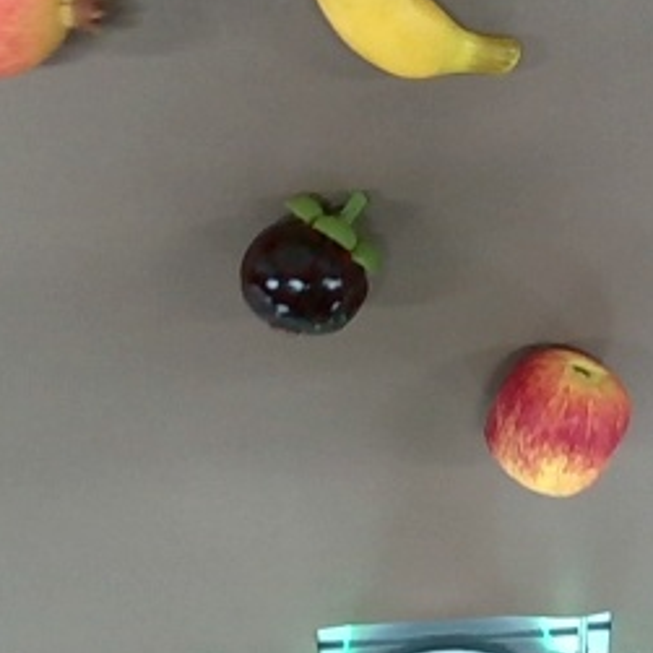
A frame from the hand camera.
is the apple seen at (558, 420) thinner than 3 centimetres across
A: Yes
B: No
B
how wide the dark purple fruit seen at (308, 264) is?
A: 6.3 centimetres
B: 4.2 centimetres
A
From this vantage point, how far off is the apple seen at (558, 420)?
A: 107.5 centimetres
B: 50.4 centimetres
B
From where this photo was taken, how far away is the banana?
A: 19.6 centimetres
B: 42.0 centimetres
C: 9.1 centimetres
B
